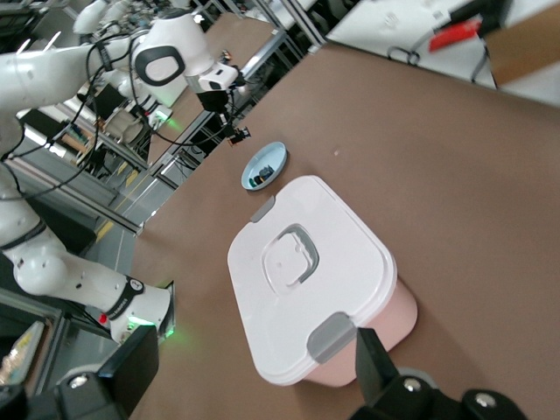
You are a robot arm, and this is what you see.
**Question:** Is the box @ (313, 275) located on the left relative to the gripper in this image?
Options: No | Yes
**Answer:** No

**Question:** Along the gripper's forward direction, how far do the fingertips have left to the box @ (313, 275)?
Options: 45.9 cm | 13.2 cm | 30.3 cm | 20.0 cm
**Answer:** 30.3 cm

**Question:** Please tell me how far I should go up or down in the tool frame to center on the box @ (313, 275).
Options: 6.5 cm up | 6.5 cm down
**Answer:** 6.5 cm down

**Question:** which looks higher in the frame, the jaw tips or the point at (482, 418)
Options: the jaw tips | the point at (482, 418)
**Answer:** the jaw tips

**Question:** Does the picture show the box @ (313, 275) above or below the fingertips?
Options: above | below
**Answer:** above

